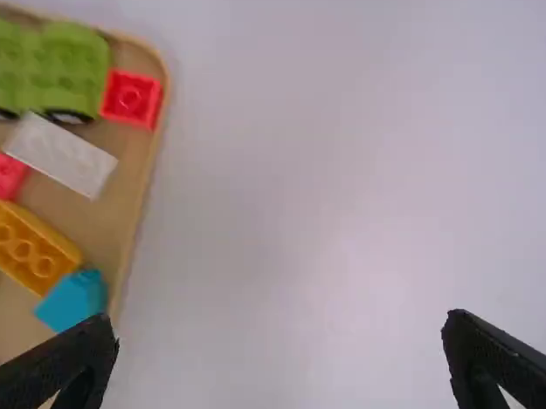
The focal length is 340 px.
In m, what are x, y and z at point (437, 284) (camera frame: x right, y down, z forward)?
(0.130, 0.063, 0.265)

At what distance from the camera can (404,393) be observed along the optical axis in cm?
25.9

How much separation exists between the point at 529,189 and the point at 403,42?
0.527 feet

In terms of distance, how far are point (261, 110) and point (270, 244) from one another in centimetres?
10.1

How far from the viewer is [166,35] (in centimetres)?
25.4

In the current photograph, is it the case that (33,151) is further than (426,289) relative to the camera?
No

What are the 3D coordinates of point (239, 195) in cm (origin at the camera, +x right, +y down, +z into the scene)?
(-2.5, -0.6, 25.4)

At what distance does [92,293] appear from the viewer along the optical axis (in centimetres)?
21.6

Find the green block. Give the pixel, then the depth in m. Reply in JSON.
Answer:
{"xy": [69, 68], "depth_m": 0.221}

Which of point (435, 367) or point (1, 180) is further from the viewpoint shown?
point (435, 367)

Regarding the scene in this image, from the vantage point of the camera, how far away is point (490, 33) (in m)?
0.280

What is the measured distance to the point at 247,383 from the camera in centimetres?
24.8

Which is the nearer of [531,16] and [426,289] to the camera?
[426,289]

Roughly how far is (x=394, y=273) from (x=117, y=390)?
0.220 metres

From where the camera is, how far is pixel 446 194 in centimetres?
26.9

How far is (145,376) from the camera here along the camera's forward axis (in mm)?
242

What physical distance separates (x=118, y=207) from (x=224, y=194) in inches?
2.95

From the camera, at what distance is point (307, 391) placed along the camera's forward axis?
252mm
